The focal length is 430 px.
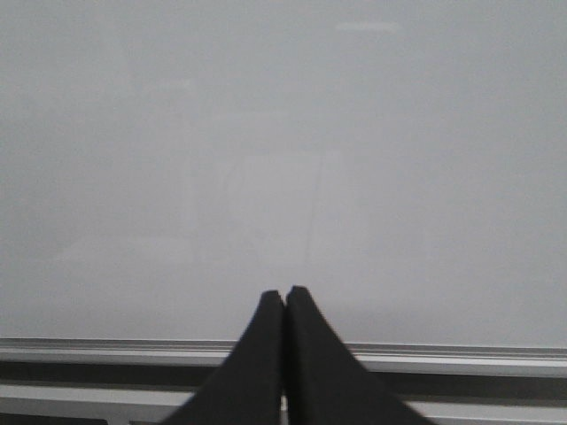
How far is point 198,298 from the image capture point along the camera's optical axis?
327mm

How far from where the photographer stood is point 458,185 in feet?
0.88

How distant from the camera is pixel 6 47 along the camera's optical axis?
28.5 cm

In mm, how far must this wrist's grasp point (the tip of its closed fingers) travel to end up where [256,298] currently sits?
206

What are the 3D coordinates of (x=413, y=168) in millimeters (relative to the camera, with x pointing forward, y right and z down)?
(267, 78, -21)

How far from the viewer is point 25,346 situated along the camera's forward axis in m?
0.35

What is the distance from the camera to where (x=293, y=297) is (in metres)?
0.11

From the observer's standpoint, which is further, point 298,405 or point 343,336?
point 343,336

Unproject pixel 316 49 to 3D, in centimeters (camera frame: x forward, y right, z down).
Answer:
(25.5, 1.7, -9.0)

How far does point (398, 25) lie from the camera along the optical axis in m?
0.24

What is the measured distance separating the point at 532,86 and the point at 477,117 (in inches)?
1.23

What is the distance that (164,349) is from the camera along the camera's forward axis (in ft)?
1.13

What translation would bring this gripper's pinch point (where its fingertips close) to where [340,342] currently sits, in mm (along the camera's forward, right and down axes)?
(-31, 10, -4)

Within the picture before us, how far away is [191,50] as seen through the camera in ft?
0.87

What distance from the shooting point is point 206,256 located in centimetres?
31.3

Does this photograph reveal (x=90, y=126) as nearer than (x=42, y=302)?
Yes

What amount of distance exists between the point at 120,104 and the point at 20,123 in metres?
0.08

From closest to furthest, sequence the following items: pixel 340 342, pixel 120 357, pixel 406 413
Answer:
pixel 406 413 → pixel 340 342 → pixel 120 357

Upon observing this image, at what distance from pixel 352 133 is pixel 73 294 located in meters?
0.25

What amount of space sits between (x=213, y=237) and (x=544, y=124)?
0.22 meters

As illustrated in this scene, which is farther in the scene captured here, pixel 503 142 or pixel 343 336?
pixel 343 336

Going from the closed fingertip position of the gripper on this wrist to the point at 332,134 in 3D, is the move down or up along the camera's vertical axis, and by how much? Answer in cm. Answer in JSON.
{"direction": "up", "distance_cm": 7.5}

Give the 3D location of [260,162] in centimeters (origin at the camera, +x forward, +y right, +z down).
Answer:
(28.2, -1.8, -2.7)

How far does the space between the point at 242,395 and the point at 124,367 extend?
1.094 ft

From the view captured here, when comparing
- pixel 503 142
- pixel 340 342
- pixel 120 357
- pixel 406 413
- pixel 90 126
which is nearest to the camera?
pixel 406 413

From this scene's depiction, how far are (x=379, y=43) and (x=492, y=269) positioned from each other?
0.516ft

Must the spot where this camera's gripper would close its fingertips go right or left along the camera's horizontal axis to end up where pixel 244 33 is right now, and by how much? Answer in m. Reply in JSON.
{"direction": "left", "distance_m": 0.025}
